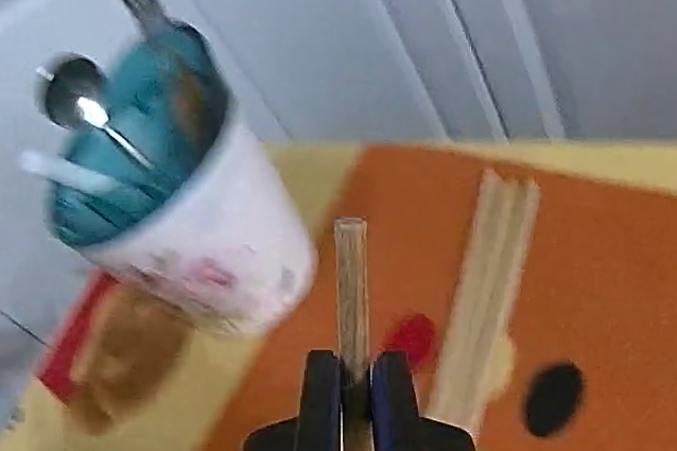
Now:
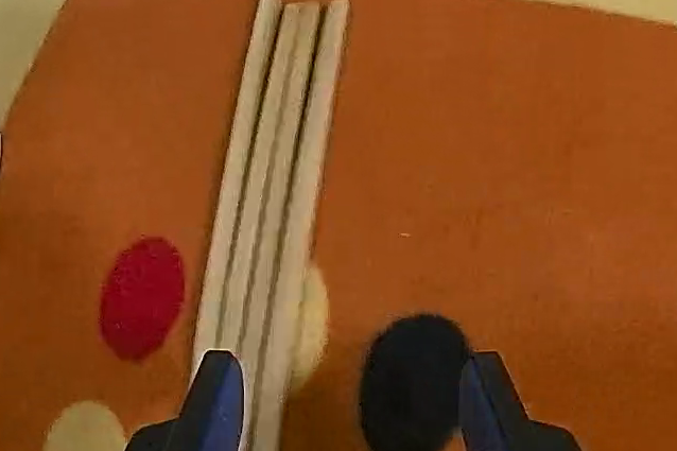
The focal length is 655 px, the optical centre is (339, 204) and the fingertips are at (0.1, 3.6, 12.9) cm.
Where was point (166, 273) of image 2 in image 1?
[424, 334]
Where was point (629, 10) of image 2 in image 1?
out of view
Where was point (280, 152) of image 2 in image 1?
[493, 272]
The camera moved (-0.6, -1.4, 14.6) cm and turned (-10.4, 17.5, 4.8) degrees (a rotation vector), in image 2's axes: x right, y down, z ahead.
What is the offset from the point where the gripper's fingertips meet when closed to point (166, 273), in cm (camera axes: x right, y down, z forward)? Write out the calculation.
Same point in image 1: (424, 334)
Lens distortion: too large to triangulate
Estimated depth ≈ 17.7 cm
Right of the camera = (x - centre x) × depth / focal length = (166 - 339) × 17.7 / 655 = -4.7 cm
Down from the camera = (y - centre y) × depth / focal length = (273 - 204) × 17.7 / 655 = 1.9 cm
Offset = (right, down, depth) - fingertips = (-4.7, 1.9, 17.7) - (0.1, 3.6, 12.9) = (-4.8, -1.7, 4.8) cm
Would closing now pinch that exact spot? no
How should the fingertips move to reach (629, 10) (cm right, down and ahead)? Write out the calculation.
Same point in image 1: out of view, so can't triangulate
Estimated depth ≈ 17.8 cm
Right of the camera ≈ 8.8 cm
Down from the camera ≈ -5.9 cm
Offset = (right, down, depth) - fingertips = (8.8, -5.9, 17.8) - (0.1, 3.6, 12.9) = (8.7, -9.5, 4.9) cm
Would closing now pinch that exact spot? no
